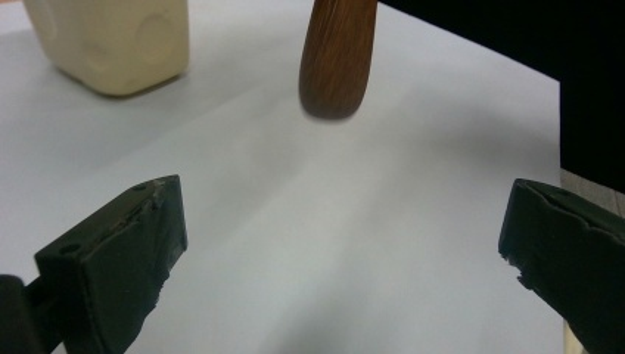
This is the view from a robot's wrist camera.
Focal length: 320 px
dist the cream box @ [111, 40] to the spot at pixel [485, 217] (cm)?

28

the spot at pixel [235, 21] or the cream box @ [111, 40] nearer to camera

cream box @ [111, 40]

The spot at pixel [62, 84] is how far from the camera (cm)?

23

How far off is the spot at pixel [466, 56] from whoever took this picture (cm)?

45

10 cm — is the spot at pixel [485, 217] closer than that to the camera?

No

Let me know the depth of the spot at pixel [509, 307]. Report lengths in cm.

19

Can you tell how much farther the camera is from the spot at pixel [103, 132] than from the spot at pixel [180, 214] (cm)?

12

